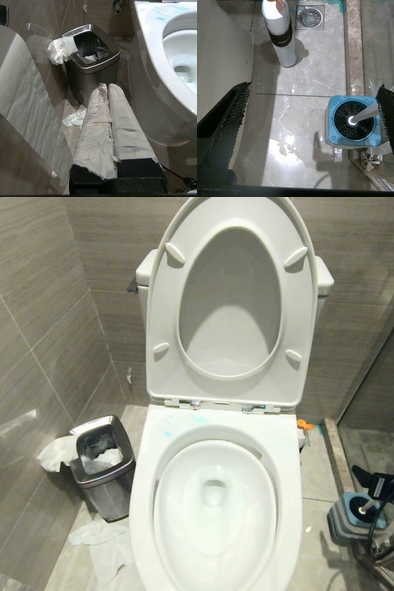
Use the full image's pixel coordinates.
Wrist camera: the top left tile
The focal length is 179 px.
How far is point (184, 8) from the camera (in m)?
0.574
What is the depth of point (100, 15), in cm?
106.2
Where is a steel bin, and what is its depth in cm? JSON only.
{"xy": [92, 65], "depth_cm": 62.8}
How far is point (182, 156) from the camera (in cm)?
76.2
